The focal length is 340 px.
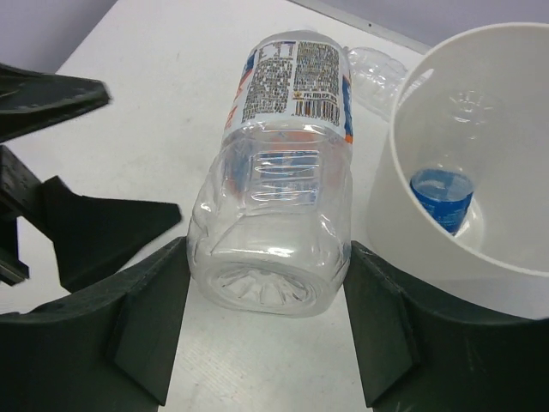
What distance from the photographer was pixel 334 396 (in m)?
0.411

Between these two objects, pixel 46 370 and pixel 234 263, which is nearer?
pixel 46 370

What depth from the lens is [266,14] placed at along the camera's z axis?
0.600 meters

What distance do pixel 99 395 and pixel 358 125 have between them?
49.7 centimetres

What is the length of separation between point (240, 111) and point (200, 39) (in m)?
0.526

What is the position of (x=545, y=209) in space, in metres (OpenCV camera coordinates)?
(0.269, 0.004, 0.329)

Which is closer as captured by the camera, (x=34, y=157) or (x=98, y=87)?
(x=98, y=87)

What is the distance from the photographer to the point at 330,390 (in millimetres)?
414

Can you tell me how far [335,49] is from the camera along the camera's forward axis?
0.180 meters

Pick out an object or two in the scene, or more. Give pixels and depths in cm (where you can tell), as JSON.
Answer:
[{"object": "clear plastic bottle", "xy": [287, 146]}, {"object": "bin", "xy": [515, 257]}, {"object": "blue-labelled bottle", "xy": [439, 197], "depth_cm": 35.6}, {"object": "unlabelled clear bottle", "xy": [377, 64]}]

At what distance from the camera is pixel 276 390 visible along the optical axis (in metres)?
0.422

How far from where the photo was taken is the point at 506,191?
1.255 feet

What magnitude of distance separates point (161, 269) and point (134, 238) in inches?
3.86

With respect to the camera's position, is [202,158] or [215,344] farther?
[202,158]

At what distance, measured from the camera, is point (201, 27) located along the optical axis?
24.04 inches

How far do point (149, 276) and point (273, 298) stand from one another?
0.055 metres

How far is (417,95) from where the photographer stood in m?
0.295

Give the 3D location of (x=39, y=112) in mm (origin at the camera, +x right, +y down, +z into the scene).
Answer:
(-92, -36, 131)
